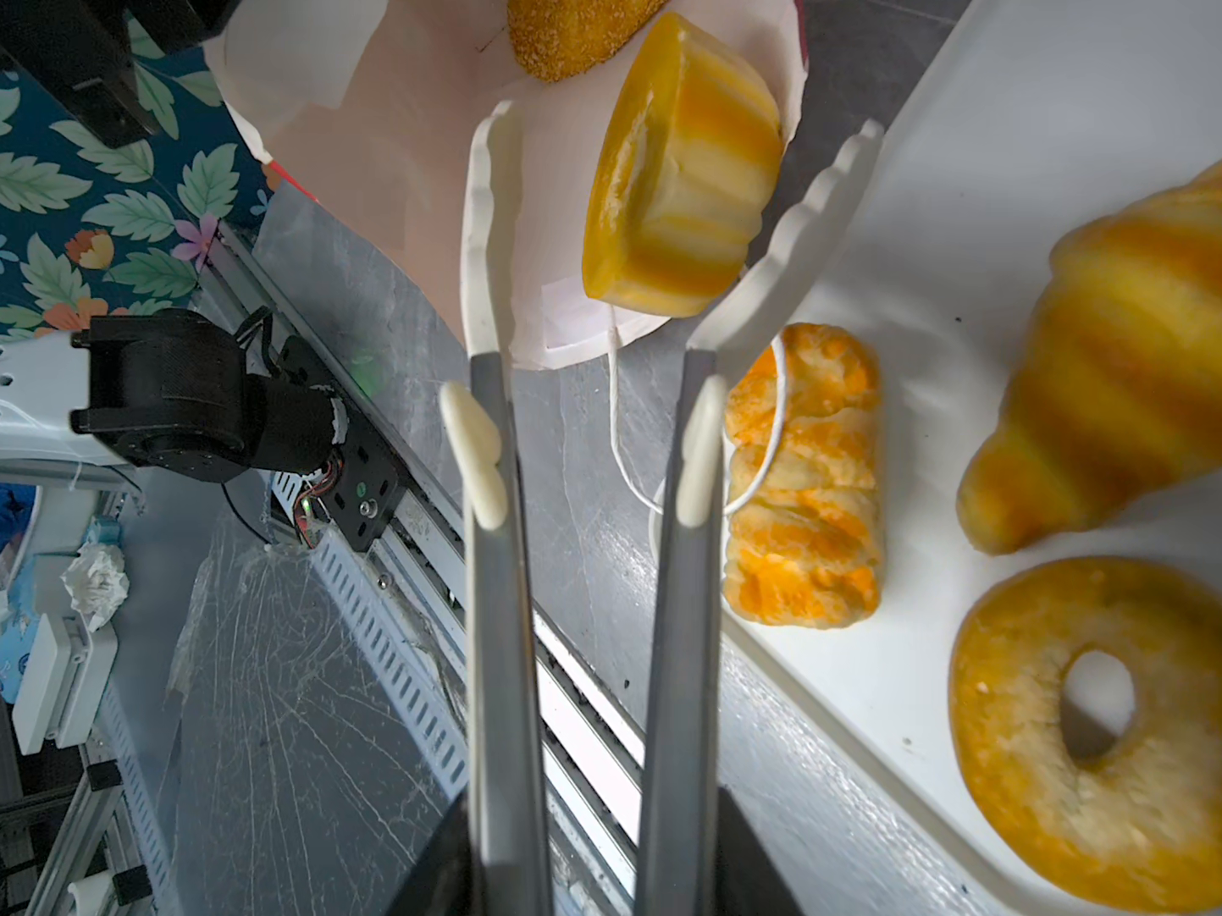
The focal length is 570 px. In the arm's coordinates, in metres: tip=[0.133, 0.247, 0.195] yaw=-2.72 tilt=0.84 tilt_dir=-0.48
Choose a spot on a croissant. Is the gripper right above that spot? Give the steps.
Croissant: at (1181, 324)
Spot straight below the gripper: (582, 816)
Error right in the image ≈ 0.110 m
Error up in the image ≈ 0.101 m
Image right, in the arm's axes = (cos(yaw), sin(yaw)) = (cos(-2.72), sin(-2.72)) = (-0.912, -0.409)
Image up, in the arm's axes = (-sin(yaw), cos(yaw)) = (0.409, -0.912)
Move = error right * image right + error up * image up = 0.110 * (-0.912, -0.409) + 0.101 * (0.409, -0.912) = (-0.059, -0.137) m
New position = tip + move = (0.133, 0.247) + (-0.059, -0.137) = (0.074, 0.110) m
Distance to move = sqrt((-0.059)^2 + (-0.137)^2) = 0.149 m
Lined up (within 0.02 m)? 0.149 >= 0.02, so no
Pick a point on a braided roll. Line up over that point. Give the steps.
Braided roll: at (804, 475)
Spot straight below the gripper: (582, 816)
Error right in the image ≈ 0.006 m
Error up in the image ≈ 0.073 m
Image right, in the arm's axes = (cos(yaw), sin(yaw)) = (cos(-2.72), sin(-2.72)) = (-0.912, -0.409)
Image up, in the arm's axes = (-sin(yaw), cos(yaw)) = (0.409, -0.912)
Move = error right * image right + error up * image up = 0.006 * (-0.912, -0.409) + 0.073 * (0.409, -0.912) = (0.024, -0.069) m
New position = tip + move = (0.133, 0.247) + (0.024, -0.069) = (0.157, 0.178) m
Distance to move = sqrt(0.024^2 + (-0.069)^2) = 0.073 m
Lined up to begin with (within 0.02 m)? 0.073 >= 0.02, so no
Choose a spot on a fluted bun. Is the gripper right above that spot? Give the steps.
Fluted bun: at (684, 168)
Spot straight below the gripper: (582, 816)
Error right in the image ≈ -0.007 m, ignoring height (the point only appears right of the landing spot because of the viewpoint)
Error up in the image ≈ 0.155 m
Image right, in the arm's axes = (cos(yaw), sin(yaw)) = (cos(-2.72), sin(-2.72)) = (-0.912, -0.409)
Image up, in the arm's axes = (-sin(yaw), cos(yaw)) = (0.409, -0.912)
Move = error right * image right + error up * image up = -0.007 * (-0.912, -0.409) + 0.155 * (0.409, -0.912) = (0.070, -0.138) m
New position = tip + move = (0.133, 0.247) + (0.070, -0.138) = (0.203, 0.109) m
Distance to move = sqrt(0.070^2 + (-0.138)^2) = 0.155 m
Lined up (within 0.02 m)? 0.155 >= 0.02, so no
